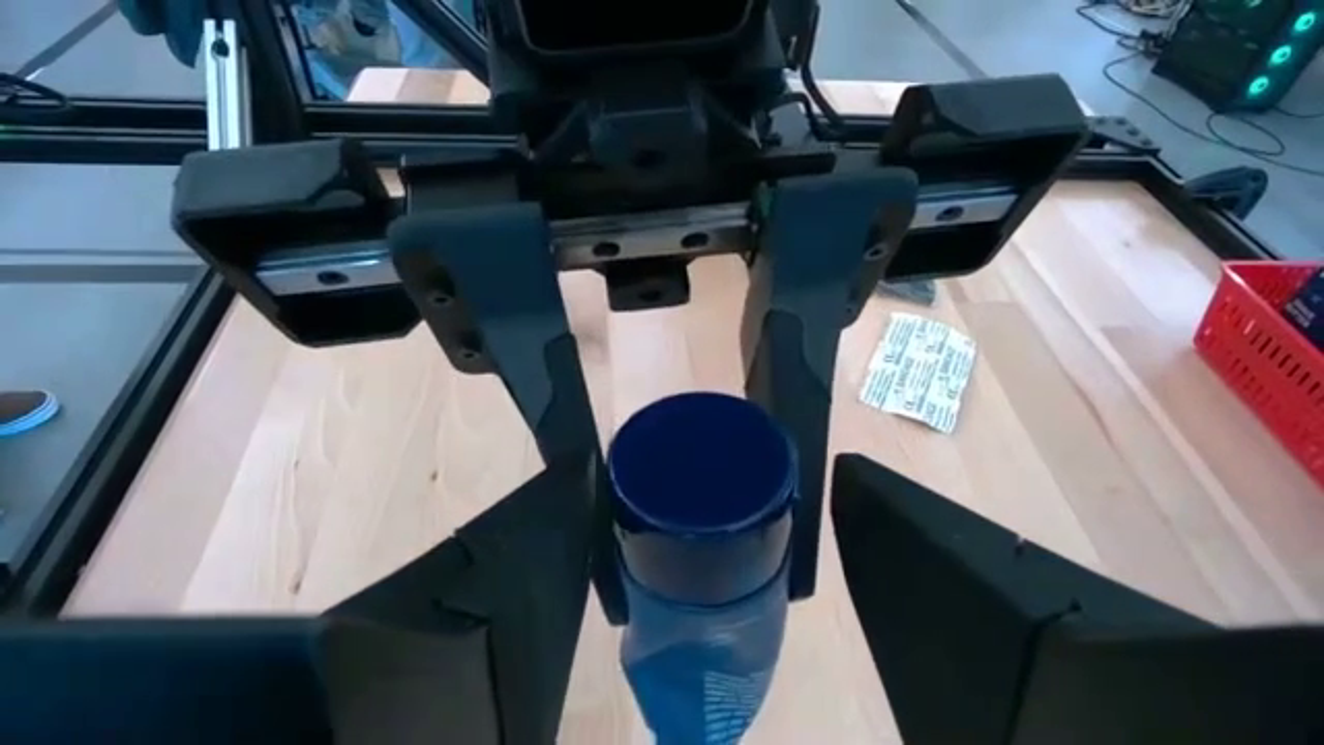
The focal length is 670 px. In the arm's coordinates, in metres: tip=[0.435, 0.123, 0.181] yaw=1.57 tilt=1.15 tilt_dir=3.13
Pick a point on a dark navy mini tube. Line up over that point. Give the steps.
Dark navy mini tube: at (700, 456)
Where the gripper would land: (723, 482)
Offset right in the image ≈ -0.005 m
Offset up in the image ≈ -0.003 m
Image right, in the arm's axes = (cos(yaw), sin(yaw)) = (cos(1.57), sin(1.57)) = (0.001, 1.000)
Image up, in the arm's axes = (-sin(yaw), cos(yaw)) = (-1.000, 0.001)
Move = offset right × image right + offset up × image up = -0.005 × (0.001, 1.000) + (-0.003) × (-1.000, 0.001) = (0.003, -0.005) m
New position = tip + move = (0.435, 0.123) + (0.003, -0.005) = (0.438, 0.118) m
Length of the move = √(0.003² + (-0.005)²) = 0.006 m
Lined up to begin with (within 0.02 m)? 0.006 < 0.02, so yes
